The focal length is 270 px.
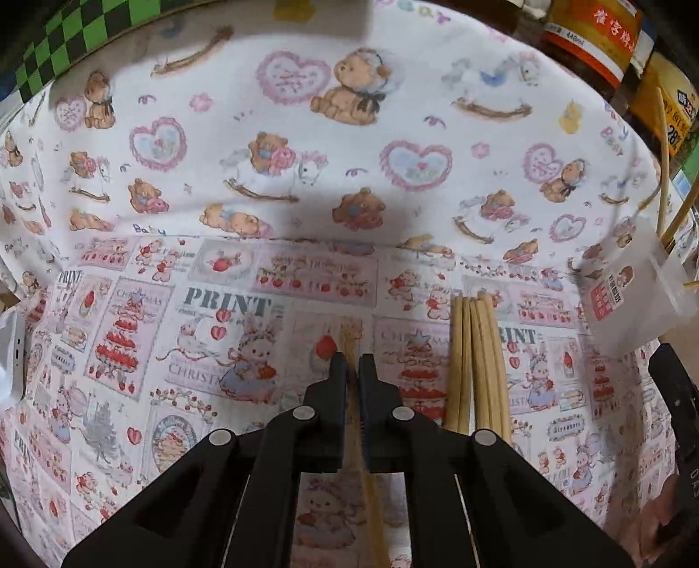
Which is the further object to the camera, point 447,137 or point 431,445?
point 447,137

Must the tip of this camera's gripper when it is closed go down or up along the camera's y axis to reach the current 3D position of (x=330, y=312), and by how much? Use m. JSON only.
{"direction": "up", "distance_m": 0.023}

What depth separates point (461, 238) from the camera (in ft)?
0.549

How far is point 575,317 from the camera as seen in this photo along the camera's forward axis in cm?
16.9

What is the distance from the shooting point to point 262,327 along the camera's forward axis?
0.138m

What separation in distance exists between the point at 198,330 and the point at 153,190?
0.089 metres

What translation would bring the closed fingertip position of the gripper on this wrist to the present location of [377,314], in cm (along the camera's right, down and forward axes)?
(1.7, -2.2, 2.0)

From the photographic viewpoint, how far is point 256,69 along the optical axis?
75 millimetres

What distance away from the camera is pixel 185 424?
10.4 cm

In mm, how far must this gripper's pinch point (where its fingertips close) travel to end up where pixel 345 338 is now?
14

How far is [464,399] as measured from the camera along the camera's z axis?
0.126 metres

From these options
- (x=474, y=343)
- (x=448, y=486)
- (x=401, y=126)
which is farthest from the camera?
(x=474, y=343)

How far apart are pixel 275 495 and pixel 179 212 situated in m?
0.162

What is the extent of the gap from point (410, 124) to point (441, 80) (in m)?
0.027

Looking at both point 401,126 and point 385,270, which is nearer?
point 401,126

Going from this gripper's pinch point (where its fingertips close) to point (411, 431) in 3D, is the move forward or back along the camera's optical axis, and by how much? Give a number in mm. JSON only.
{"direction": "back", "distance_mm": 59}

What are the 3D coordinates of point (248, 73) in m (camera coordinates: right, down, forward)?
(-0.040, -0.088, 0.076)

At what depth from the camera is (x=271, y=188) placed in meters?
0.133

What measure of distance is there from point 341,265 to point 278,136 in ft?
0.279

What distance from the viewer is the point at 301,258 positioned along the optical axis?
163mm

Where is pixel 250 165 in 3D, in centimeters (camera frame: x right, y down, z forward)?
(-4.9, -6.4, 11.9)

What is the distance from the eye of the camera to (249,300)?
14.5cm

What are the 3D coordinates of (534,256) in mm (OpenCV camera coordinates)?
(151, -28, 179)

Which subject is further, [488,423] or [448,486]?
[488,423]

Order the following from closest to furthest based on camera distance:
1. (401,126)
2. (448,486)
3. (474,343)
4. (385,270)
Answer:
(448,486) < (401,126) < (474,343) < (385,270)

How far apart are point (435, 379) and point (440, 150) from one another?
11.8 centimetres

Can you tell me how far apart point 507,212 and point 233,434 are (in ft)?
0.595
